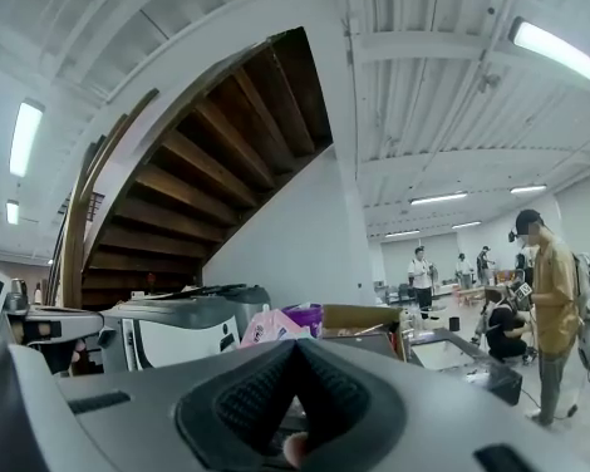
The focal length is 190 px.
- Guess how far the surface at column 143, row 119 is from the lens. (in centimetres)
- Around 95.5 centimetres
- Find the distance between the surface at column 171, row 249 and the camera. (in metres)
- Around 1.582 metres
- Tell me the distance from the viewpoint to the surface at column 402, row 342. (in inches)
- Around 37.1 inches
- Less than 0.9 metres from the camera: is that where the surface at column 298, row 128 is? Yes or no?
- No
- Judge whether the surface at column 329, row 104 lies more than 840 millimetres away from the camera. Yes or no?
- Yes
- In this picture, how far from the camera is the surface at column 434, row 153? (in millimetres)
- Around 2130 millimetres
